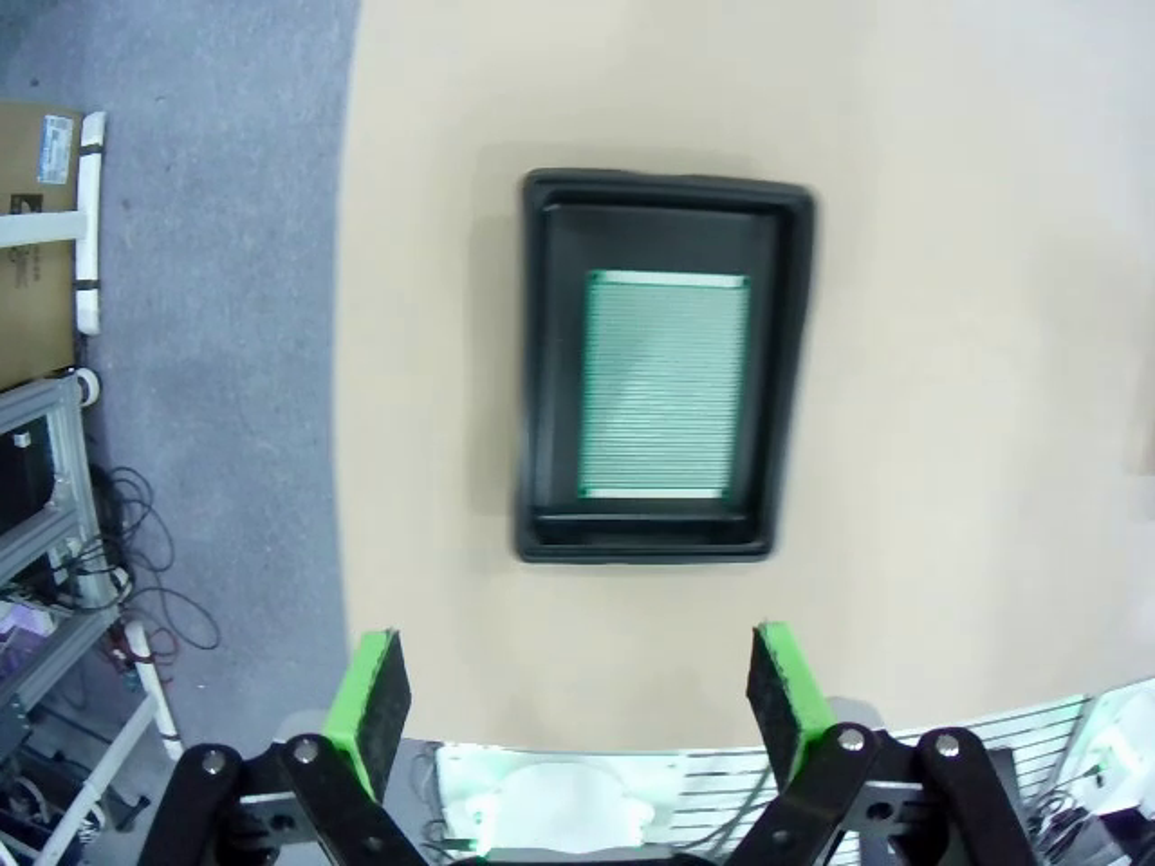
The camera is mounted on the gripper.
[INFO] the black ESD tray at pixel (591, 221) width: 129 mm
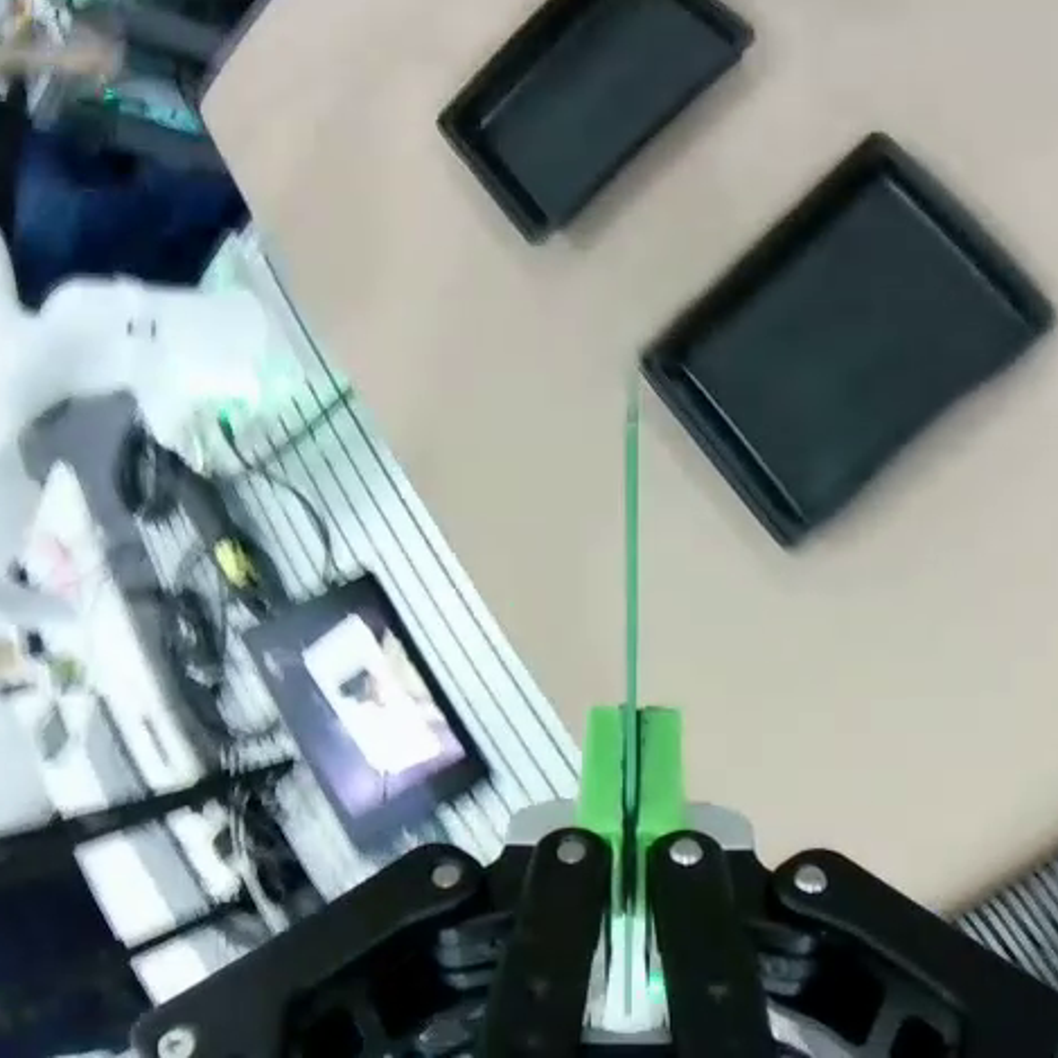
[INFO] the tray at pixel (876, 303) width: 131 mm
